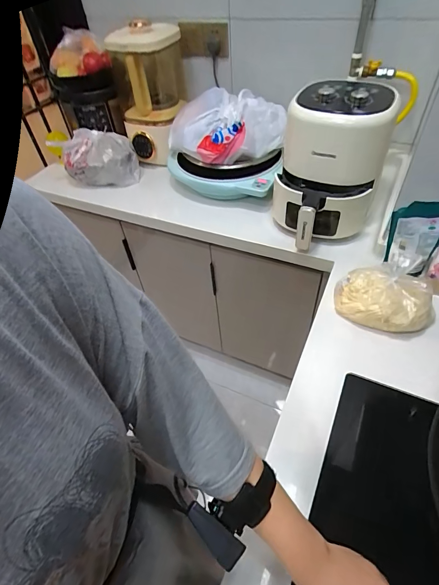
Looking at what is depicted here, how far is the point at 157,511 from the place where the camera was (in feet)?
1.33

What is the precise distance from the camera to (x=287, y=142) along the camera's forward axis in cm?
90.1

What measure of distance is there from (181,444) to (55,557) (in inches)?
5.33

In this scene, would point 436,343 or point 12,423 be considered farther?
point 436,343

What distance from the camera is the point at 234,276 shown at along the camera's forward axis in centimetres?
109.9

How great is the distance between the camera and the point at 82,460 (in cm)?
23.4

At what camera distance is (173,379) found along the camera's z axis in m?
0.33

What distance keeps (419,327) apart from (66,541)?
26.36 inches

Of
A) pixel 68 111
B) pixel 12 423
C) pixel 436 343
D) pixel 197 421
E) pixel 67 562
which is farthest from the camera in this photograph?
pixel 68 111

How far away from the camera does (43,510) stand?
0.699 ft

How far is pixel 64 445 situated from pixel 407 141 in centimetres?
116.8

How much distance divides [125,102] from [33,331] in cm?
107.8

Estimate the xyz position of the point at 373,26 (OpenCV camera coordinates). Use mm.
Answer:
(393, -680, 862)

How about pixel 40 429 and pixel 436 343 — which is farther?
pixel 436 343

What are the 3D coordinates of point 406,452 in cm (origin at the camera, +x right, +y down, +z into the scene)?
(30.4, 25.9, 54.9)

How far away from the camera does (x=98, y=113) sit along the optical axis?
3.534ft

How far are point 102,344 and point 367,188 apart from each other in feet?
2.37

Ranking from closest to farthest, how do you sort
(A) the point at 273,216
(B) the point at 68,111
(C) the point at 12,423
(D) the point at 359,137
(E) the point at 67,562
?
(C) the point at 12,423
(E) the point at 67,562
(D) the point at 359,137
(A) the point at 273,216
(B) the point at 68,111

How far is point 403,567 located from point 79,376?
21.18 inches

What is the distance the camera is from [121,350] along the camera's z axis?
28.1cm

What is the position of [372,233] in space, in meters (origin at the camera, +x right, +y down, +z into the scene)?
(0.422, -0.164, 0.933)

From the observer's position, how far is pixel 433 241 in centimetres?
68.1

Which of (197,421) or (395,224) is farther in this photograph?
(395,224)
